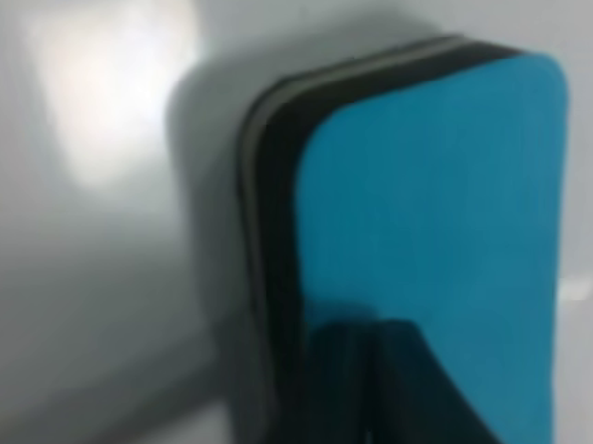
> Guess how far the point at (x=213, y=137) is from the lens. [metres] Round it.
0.11 metres.
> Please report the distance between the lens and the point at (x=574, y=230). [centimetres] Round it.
16 centimetres from the camera.
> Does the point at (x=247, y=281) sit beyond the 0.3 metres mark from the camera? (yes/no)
No.
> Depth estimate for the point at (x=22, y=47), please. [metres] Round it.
Roughly 0.09 metres.
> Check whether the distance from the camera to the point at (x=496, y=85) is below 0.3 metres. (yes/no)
Yes.
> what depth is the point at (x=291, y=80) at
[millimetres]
I'd say 109 millimetres.
